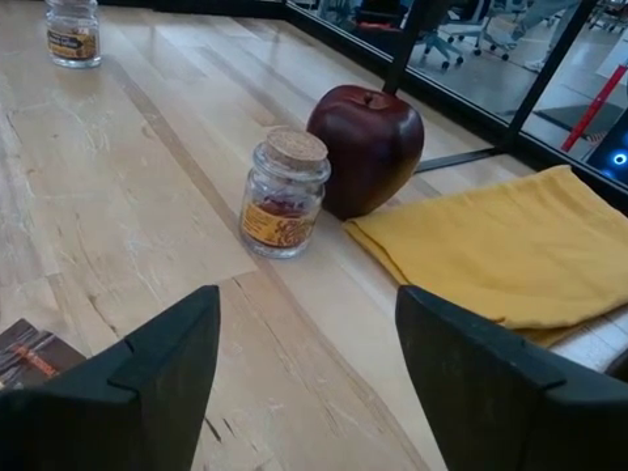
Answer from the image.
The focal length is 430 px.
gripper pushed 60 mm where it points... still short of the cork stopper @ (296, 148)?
Yes

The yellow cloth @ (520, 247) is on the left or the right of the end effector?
right

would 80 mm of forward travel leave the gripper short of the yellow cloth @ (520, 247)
Yes

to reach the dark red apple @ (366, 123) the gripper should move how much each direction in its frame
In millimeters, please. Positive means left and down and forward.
[-38, -31, +134]

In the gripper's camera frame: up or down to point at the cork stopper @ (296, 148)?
up

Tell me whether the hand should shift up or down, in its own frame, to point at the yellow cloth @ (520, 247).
down

